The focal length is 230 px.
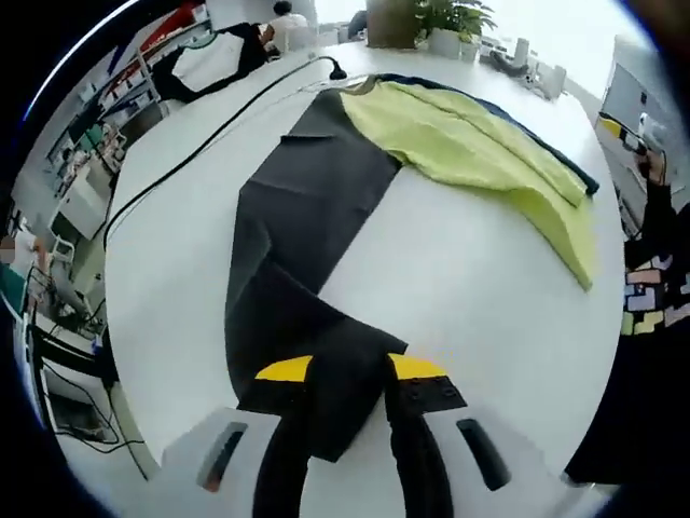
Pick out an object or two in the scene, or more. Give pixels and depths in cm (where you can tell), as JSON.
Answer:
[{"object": "long dark garment", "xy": [314, 205], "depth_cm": 17.9}, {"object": "yellow-green garment", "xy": [474, 145], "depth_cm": 21.2}, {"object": "white table", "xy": [464, 291], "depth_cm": 13.8}, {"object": "black cable", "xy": [216, 135]}]

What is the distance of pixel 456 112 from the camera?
0.254 meters

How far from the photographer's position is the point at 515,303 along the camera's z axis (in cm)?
12.9

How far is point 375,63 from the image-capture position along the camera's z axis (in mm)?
452

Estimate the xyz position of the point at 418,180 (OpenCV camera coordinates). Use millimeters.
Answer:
(60, -68, 191)

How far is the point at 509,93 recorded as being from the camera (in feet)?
1.217

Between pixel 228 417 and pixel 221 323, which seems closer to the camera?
pixel 228 417

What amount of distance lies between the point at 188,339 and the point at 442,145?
11.52 inches

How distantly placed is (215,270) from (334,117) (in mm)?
234

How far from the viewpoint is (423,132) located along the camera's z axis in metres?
0.215

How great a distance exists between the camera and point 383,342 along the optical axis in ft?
0.401

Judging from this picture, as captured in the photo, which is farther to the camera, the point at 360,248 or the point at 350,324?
the point at 360,248

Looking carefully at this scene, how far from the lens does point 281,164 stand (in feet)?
0.696

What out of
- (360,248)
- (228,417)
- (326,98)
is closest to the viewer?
(228,417)

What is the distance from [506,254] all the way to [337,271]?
0.131m

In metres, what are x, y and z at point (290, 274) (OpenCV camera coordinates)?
(-0.042, 0.012, 0.150)

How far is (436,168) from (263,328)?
0.637 ft

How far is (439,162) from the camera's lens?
195 mm
